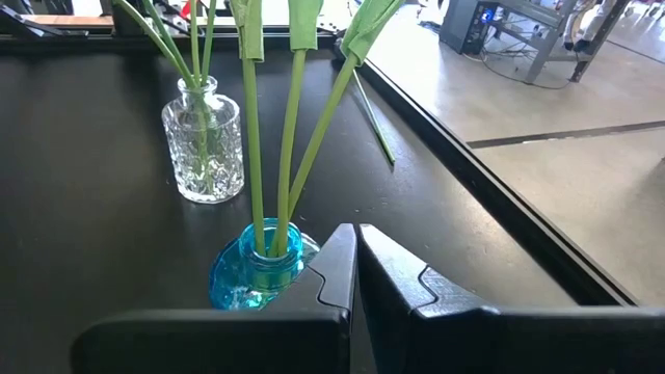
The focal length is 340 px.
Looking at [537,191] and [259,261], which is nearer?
[259,261]

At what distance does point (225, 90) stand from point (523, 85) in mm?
2919

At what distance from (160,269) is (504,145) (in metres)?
2.146

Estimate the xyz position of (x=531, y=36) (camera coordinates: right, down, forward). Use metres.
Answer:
(1.688, -1.237, 2.819)

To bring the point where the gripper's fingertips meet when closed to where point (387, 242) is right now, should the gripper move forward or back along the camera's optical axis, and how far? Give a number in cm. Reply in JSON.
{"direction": "back", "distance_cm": 2.0}

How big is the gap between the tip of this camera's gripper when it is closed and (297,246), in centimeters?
6.1

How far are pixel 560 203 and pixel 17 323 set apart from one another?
6.584 feet

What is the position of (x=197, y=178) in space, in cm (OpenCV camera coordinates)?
(-11.9, -0.5, 30.4)

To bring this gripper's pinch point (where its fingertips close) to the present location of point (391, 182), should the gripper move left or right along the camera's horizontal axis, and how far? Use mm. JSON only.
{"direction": "right", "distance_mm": 55}

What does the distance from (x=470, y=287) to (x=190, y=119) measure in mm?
267

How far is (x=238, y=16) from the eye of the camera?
0.406 feet

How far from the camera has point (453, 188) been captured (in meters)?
0.374

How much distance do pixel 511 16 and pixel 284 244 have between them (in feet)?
11.746

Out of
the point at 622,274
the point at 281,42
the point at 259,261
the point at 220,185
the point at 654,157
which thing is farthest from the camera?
the point at 654,157

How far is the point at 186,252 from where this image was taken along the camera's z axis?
27.1cm

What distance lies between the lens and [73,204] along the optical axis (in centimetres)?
29.6

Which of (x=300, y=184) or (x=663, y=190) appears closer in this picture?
(x=300, y=184)

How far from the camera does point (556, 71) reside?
300.3cm

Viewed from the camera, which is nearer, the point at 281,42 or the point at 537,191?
the point at 281,42

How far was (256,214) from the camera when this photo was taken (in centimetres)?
15.3

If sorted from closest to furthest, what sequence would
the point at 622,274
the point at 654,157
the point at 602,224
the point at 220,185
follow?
the point at 220,185
the point at 622,274
the point at 602,224
the point at 654,157

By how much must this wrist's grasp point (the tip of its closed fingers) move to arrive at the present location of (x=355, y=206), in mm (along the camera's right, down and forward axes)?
(14, 3, 225)

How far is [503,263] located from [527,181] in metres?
1.741

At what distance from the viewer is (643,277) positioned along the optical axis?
1.394m

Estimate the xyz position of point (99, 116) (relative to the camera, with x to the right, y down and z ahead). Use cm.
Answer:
(-27.7, -8.0, 40.1)

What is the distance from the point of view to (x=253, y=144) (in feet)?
0.472

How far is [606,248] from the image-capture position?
4.894ft
